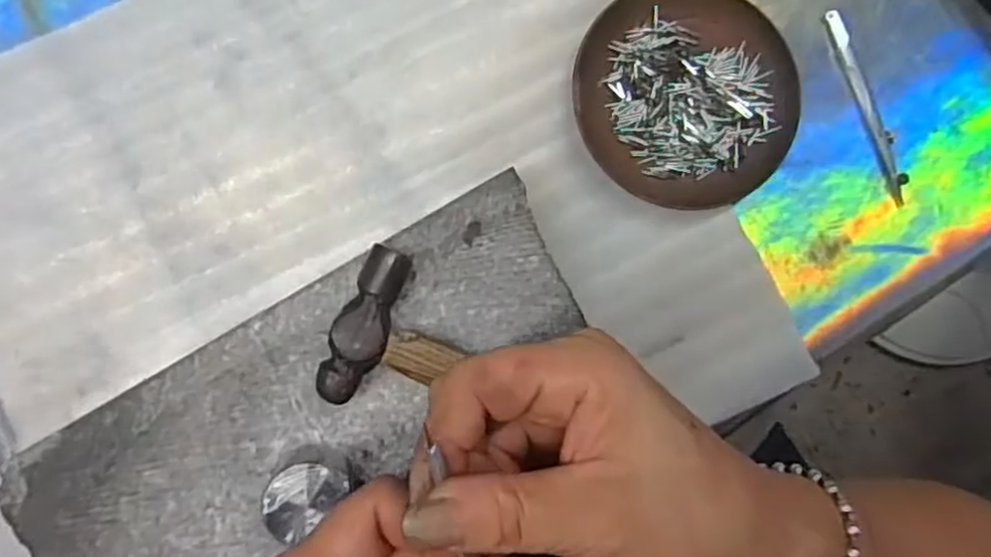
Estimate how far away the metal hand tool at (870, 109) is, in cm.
36.8
